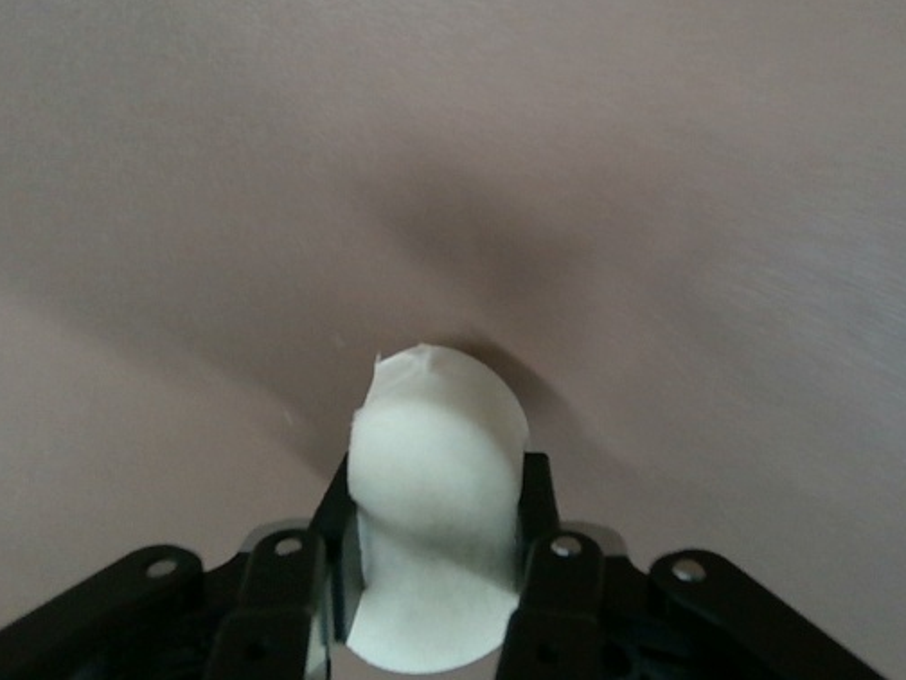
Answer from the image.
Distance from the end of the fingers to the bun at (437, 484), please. 3.6 cm
